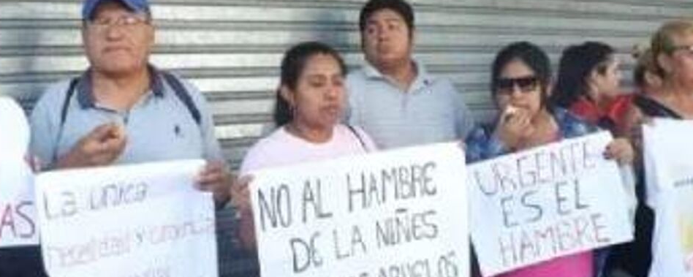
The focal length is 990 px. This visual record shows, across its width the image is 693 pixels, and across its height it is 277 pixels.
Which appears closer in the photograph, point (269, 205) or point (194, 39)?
point (269, 205)

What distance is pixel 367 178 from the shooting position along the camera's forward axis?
3035 millimetres

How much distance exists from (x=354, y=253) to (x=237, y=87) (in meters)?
1.00

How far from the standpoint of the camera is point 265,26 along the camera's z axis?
381 cm

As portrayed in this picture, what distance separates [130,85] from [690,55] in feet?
6.37

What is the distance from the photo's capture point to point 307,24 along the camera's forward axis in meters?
3.94

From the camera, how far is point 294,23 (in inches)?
153

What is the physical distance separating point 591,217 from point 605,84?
0.89m

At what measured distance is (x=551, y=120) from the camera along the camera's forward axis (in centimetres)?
351

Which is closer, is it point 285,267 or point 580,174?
point 285,267

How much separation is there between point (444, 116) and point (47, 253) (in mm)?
1692

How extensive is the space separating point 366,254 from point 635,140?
45.2 inches

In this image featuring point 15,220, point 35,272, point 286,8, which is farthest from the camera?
point 286,8

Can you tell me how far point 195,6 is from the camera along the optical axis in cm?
359

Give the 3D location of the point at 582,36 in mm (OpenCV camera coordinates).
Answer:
(1207, -524, 5157)

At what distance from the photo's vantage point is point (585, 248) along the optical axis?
11.3 feet

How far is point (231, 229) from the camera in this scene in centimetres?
370

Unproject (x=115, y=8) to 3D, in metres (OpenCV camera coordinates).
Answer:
(-0.65, -0.37, 2.77)

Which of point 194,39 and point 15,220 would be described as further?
point 194,39

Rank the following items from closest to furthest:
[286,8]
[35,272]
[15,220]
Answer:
[15,220] → [35,272] → [286,8]

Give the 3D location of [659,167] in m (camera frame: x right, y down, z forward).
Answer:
(1.09, 0.10, 3.51)

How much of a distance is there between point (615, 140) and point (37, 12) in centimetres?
200

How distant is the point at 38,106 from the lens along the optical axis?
9.40ft
